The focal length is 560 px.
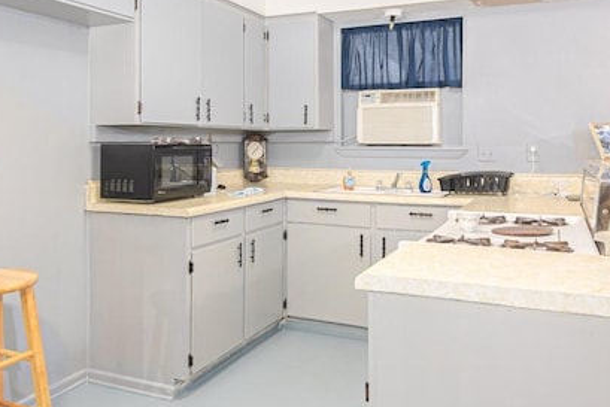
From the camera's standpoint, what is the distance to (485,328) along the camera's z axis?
3.73 ft

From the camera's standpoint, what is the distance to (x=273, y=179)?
4.39 m

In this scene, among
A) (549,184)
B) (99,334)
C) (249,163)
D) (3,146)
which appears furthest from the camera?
(249,163)

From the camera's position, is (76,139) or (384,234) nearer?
(76,139)

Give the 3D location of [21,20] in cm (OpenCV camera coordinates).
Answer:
(-128, -83, 247)

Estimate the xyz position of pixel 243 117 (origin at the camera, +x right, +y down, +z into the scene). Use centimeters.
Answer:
(-42, -59, 377)

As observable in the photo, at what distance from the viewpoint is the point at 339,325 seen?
12.1 ft

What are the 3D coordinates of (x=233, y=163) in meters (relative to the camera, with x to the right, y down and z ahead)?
(-0.55, -0.31, 4.24)

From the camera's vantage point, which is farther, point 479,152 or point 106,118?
point 479,152

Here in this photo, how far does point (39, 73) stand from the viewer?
258cm

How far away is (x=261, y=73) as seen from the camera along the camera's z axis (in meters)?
3.97

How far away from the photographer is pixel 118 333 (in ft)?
9.56

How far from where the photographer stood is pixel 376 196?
3.52 meters

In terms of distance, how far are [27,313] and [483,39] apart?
10.2 ft

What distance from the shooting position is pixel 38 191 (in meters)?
2.64

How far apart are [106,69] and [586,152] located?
2.88 meters

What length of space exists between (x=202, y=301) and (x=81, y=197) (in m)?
0.83

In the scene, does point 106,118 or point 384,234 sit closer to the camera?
point 106,118

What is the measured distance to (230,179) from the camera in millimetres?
4189

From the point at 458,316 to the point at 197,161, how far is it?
7.77 feet

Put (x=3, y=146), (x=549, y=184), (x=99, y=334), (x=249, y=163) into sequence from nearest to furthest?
(x=3, y=146) → (x=99, y=334) → (x=549, y=184) → (x=249, y=163)

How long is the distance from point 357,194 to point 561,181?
1283mm

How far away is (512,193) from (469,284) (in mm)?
2646
